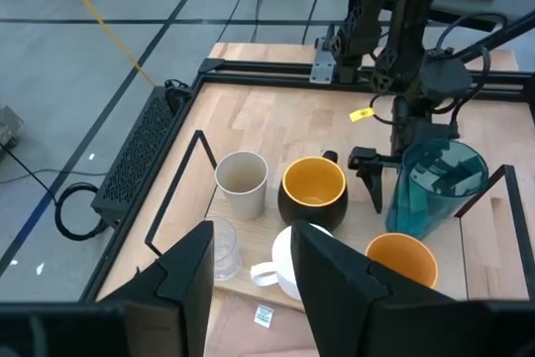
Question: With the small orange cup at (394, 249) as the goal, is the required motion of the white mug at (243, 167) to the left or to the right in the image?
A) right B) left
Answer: A) right

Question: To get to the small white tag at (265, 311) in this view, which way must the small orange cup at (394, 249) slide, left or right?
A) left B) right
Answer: A) left

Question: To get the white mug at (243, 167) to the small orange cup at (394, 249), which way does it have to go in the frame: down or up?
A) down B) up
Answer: A) down

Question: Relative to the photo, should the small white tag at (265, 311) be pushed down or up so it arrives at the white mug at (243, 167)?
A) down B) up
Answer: B) up

